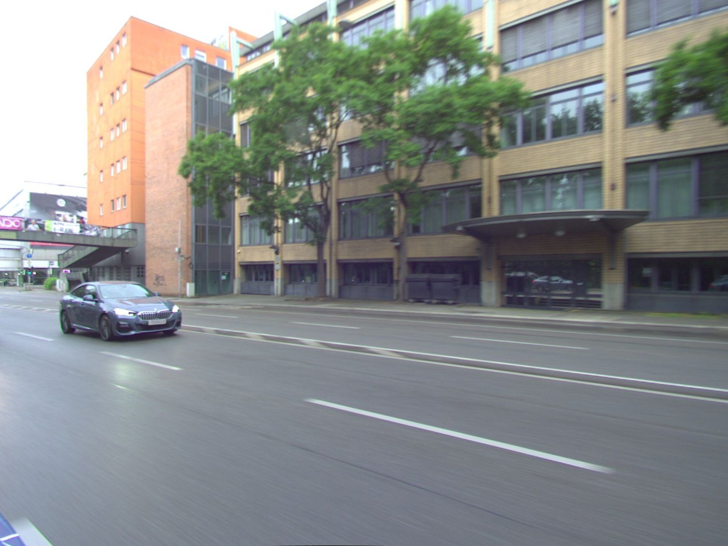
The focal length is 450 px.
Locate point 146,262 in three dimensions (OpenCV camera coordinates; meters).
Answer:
(-20.32, -0.92, 41.01)

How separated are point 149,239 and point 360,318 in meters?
30.8

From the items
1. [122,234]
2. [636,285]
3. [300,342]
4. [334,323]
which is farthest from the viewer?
[122,234]

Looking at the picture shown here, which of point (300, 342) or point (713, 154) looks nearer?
point (300, 342)

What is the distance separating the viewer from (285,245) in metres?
36.3

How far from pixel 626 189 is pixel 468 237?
25.6ft

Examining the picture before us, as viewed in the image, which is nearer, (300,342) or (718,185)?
(300,342)

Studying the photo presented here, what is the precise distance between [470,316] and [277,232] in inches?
697

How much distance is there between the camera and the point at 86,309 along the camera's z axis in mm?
11318

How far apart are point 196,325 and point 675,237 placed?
65.7ft

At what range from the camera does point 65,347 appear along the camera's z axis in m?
9.79

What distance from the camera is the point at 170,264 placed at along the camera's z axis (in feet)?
125

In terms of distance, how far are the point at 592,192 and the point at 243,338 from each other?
19.5 m

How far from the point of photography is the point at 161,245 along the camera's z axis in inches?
1544

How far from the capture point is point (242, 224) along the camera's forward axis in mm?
39890

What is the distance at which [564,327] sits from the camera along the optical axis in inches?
552

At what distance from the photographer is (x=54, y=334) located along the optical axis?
479 inches

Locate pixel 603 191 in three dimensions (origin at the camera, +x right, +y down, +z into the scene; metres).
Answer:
(11.30, -3.78, 22.41)

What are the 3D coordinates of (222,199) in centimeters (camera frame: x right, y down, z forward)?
(-890, -446, 2792)

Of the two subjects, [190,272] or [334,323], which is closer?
[334,323]

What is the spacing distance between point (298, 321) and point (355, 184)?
17.4 metres

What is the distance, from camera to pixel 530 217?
2065 cm

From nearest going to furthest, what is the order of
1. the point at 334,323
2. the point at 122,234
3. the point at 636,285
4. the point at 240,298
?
the point at 334,323 → the point at 636,285 → the point at 240,298 → the point at 122,234
